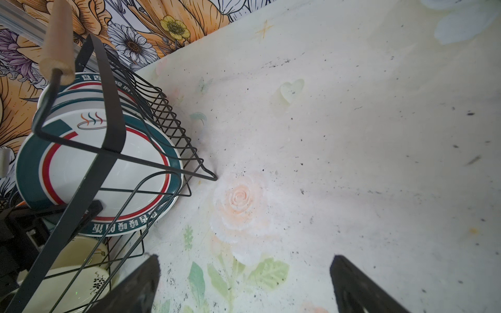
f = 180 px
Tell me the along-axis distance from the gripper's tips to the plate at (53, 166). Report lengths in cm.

Approximately 14.5 cm

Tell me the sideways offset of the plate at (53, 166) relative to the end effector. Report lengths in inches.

Left by 9.8 in

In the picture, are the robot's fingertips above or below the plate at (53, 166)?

Below

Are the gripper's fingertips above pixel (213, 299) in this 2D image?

Yes

